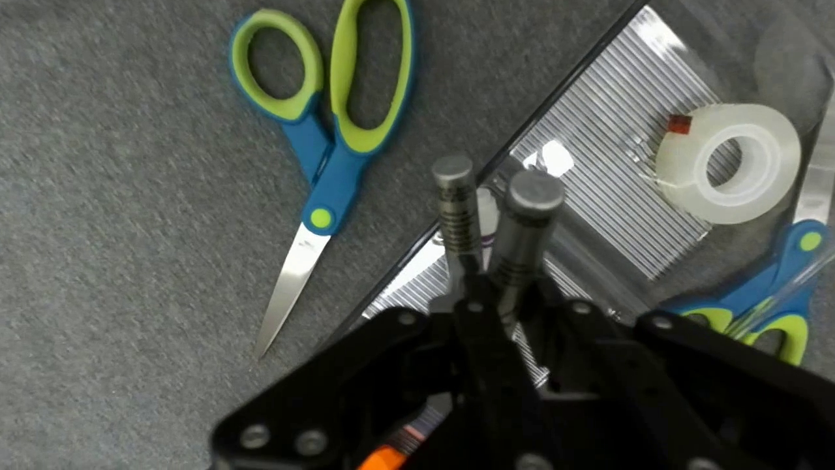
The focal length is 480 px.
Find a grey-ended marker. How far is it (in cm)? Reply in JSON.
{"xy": [535, 194], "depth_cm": 12.4}
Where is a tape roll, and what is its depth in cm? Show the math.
Position in the image: (732, 203)
Edge pixels: (728, 104), (728, 223)
Size in the image = 223 - 104 = 119 px
True size ≈ 5.8 cm
Depth = focal length × true size / size in the image = 480 × 5.8 / 119 = 23.4 cm
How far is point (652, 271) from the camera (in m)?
0.267
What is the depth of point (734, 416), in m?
0.105
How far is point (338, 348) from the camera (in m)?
0.107
